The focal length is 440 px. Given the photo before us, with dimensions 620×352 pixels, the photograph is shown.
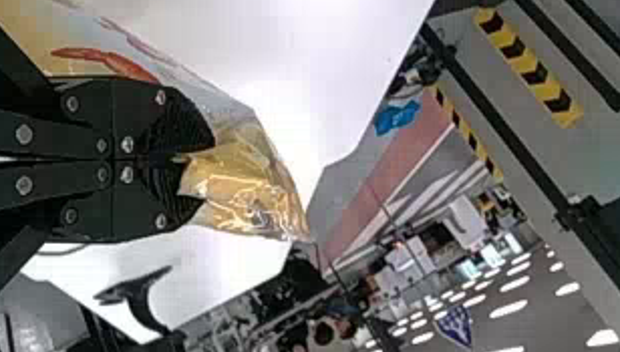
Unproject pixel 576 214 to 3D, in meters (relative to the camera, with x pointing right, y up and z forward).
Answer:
(0.896, -0.130, 1.389)

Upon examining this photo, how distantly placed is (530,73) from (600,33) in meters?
0.452

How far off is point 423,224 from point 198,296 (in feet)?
30.629

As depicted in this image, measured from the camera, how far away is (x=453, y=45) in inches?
98.99

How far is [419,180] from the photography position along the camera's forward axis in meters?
5.587

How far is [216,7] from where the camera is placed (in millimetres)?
403

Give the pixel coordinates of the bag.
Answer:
[250,188]

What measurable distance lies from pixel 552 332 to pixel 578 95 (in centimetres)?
504.4

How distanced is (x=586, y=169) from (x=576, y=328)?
14.826ft

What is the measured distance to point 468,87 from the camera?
160.6 centimetres

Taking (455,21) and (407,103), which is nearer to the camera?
(455,21)

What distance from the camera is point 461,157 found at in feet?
18.981

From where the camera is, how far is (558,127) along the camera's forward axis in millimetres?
2149

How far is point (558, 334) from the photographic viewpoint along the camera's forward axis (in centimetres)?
570.7

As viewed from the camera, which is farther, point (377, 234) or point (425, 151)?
point (377, 234)

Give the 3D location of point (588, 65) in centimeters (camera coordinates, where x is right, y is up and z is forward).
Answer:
(131.2, 52.2, 191.3)

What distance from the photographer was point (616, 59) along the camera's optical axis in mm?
2446

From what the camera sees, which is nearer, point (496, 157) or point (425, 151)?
point (496, 157)
